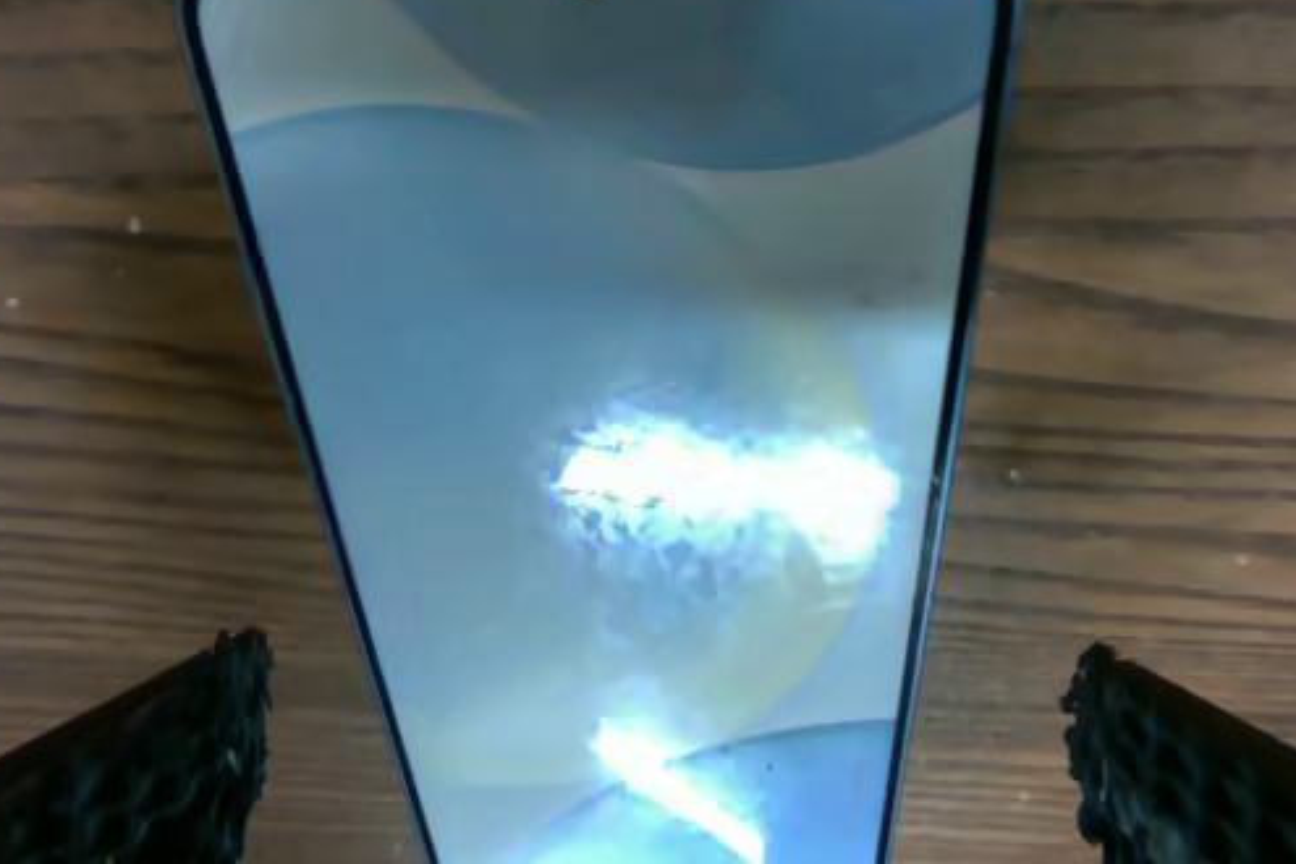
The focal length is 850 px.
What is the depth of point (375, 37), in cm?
7.7
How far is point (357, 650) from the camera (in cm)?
12.6
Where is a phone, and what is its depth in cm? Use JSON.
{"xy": [608, 145], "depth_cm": 8.1}
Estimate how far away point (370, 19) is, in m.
0.077
